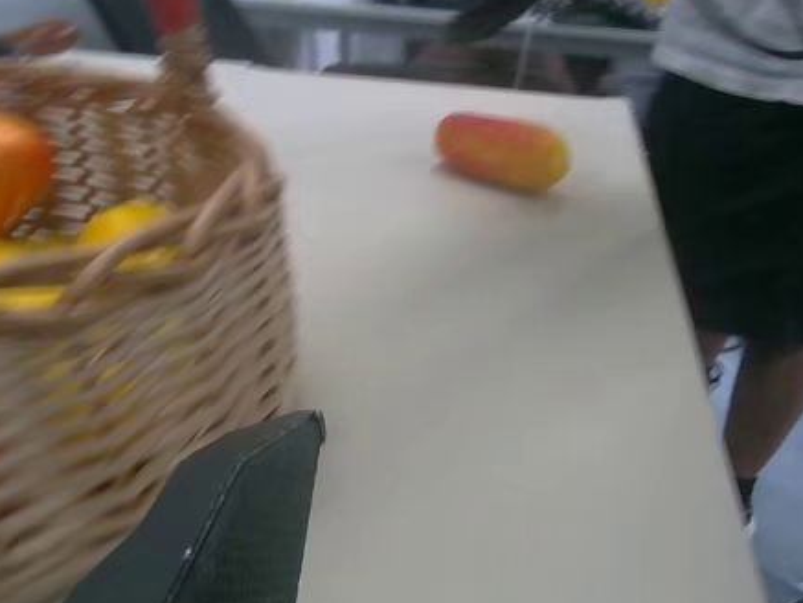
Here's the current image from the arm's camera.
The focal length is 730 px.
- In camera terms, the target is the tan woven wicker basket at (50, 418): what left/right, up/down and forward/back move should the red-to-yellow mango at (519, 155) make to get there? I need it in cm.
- left by 12.3 centimeters; down by 16.6 centimeters; back by 34.0 centimeters
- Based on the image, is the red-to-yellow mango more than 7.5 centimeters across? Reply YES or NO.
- NO
